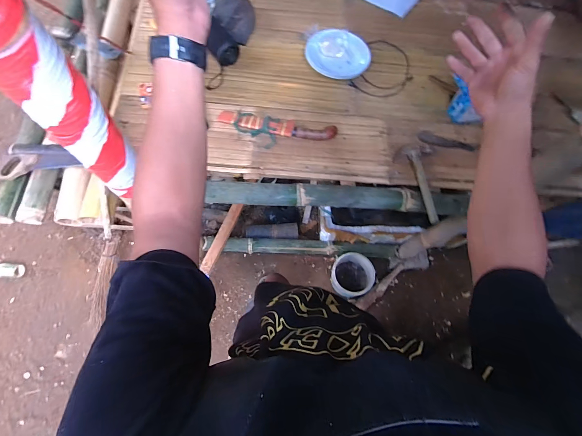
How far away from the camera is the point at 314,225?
1615mm

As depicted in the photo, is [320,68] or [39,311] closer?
[320,68]

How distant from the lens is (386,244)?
146.9 centimetres

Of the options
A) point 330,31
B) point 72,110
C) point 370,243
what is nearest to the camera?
point 72,110

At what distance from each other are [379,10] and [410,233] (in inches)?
39.77

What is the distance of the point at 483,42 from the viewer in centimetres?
44.6

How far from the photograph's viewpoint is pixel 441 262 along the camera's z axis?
5.082ft

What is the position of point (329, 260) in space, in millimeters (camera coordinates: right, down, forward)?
(203, 226, 1528)

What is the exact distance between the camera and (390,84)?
3.525 ft

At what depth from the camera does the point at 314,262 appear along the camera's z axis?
1.554 meters

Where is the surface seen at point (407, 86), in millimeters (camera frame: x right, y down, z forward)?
(437, -491, 1070)

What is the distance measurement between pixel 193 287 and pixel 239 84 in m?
0.890

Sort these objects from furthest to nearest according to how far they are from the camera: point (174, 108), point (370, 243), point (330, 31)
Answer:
point (370, 243)
point (330, 31)
point (174, 108)

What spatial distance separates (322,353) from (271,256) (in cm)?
128.6

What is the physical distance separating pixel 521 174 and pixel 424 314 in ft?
4.247

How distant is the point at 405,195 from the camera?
35.08 inches

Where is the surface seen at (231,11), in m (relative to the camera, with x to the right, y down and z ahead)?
(-0.204, -0.709, 0.981)

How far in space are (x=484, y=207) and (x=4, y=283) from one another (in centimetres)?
213.3

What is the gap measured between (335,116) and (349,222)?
2.256ft

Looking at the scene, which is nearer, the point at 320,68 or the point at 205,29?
the point at 205,29

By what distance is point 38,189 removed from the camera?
100.1 cm

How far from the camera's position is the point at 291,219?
149.4 cm
